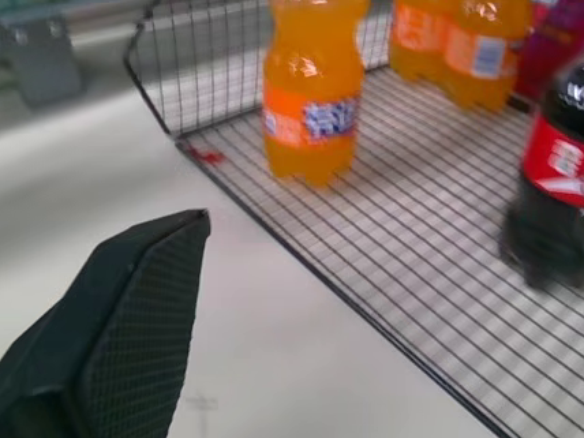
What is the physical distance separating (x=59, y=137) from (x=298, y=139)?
18.1 cm

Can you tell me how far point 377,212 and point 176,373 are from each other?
261 mm

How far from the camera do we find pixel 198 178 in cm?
36.0

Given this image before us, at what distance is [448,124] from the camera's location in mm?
414

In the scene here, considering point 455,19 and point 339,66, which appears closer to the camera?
point 339,66

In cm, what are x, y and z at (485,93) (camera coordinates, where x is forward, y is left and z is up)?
(41.1, -15.3, 10.0)

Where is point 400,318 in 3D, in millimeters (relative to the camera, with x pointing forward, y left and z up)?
(275, -56, -51)

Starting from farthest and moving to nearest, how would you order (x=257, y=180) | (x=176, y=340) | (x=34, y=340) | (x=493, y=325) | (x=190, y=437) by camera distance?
(x=257, y=180), (x=493, y=325), (x=190, y=437), (x=176, y=340), (x=34, y=340)

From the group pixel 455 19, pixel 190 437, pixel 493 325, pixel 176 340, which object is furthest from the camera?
pixel 455 19

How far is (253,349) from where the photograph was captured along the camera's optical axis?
26.0cm

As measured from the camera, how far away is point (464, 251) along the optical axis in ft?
1.023

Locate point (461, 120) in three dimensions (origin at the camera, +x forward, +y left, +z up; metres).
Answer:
(0.417, -0.136, 0.079)

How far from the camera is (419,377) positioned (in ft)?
0.817

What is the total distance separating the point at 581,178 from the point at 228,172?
21.7cm

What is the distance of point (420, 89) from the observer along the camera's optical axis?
455mm

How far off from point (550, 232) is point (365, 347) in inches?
4.30

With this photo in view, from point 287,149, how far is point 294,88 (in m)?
0.042

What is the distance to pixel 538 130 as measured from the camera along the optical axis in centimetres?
24.6

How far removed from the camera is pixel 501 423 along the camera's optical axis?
0.759 ft

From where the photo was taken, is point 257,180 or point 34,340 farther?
point 257,180

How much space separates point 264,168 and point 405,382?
0.179 meters

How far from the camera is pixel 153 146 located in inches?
15.16

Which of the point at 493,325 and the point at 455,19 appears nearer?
the point at 493,325
